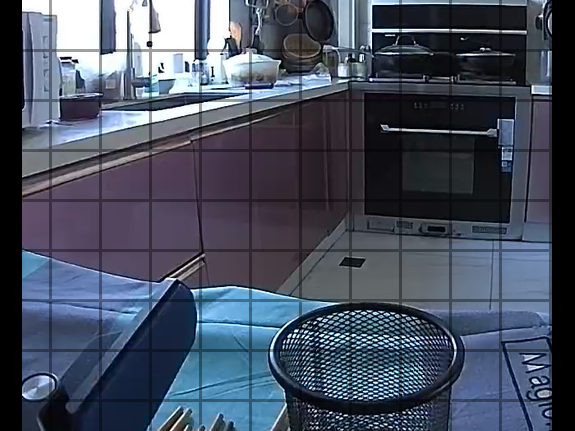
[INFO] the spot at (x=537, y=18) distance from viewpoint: 2.42 meters.
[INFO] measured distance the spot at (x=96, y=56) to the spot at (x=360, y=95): 1.37 meters.
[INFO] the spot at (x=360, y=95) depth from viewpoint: 2.54 meters.
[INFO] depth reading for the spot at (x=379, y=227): 2.71 meters.
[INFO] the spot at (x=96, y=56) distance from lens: 1.72 meters.
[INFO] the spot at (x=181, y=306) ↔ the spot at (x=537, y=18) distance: 2.94 meters.
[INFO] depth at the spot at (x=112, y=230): 1.00 meters.
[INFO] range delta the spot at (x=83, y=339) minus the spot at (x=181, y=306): 0.29 meters.
